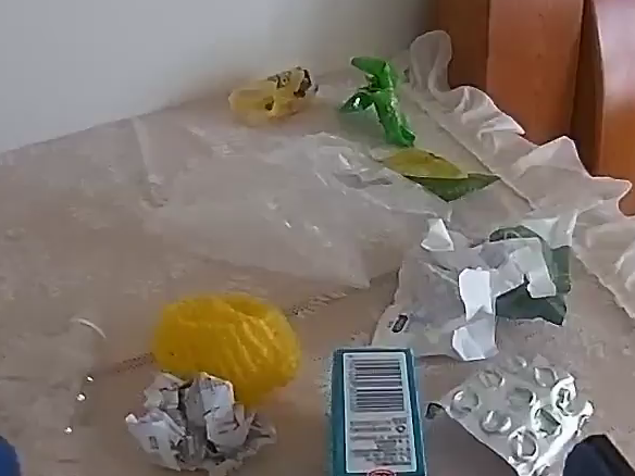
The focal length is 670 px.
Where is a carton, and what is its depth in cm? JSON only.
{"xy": [376, 465], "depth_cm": 28.9}
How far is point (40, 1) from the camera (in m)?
0.522
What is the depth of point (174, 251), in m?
0.478
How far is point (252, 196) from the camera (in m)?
0.470
